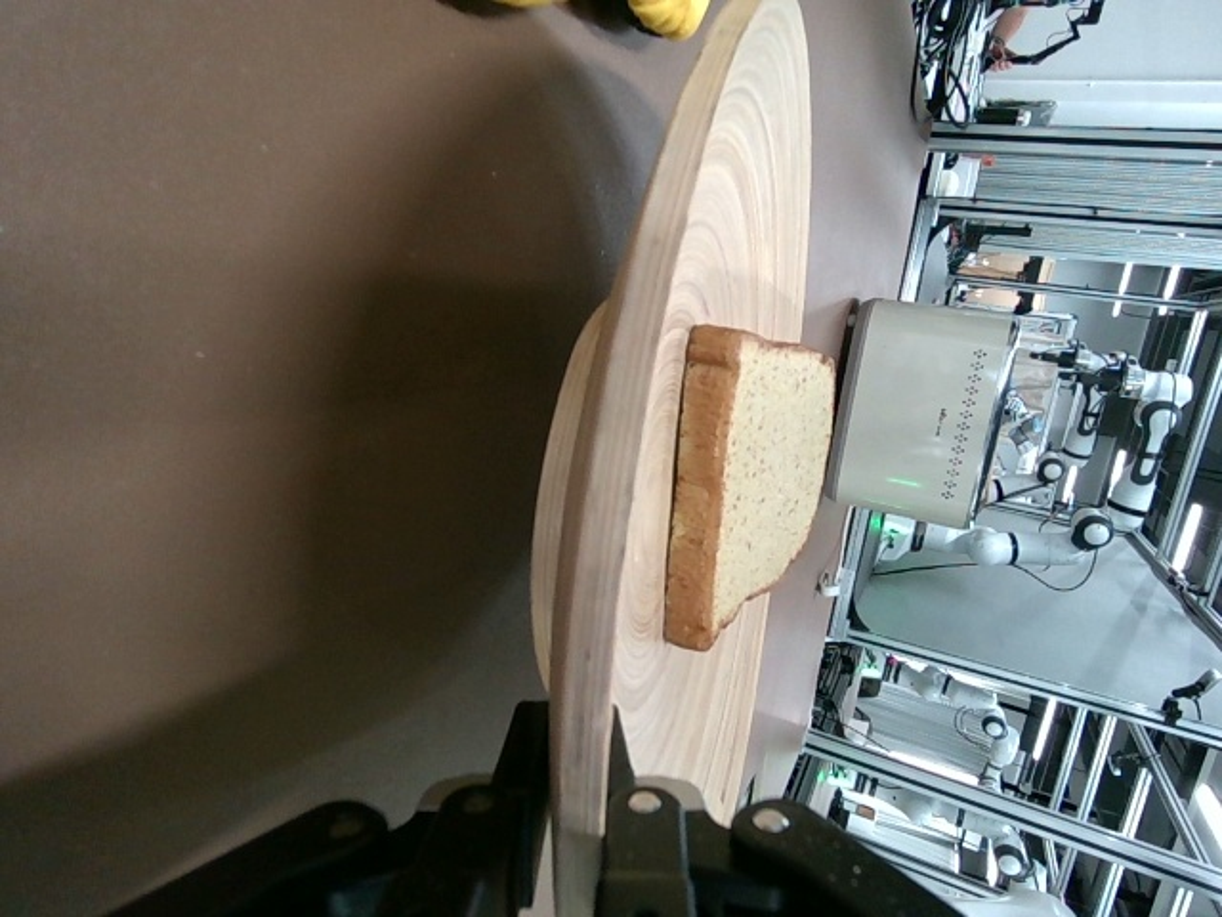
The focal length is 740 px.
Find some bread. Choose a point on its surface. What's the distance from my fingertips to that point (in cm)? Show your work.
Where the fingertips would meet: pixel (570, 747), depth ≈ 16.4 cm
Bread: pixel (755, 480), depth ≈ 20.4 cm
Ahead = object depth - fingertip depth = 20.4 - 16.4 = 4.0 cm
Right of the fingertips ≈ 4.8 cm
Down from the fingertips ≈ -5.9 cm
Straight-line distance = sqrt(ahead^2 + right^2 + down^2) = sqrt(4.0^2 + 4.8^2 + (-5.9)^2) = 8.6 cm
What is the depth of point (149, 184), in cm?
11.9
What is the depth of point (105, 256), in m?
0.12
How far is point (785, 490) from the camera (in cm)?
22.6
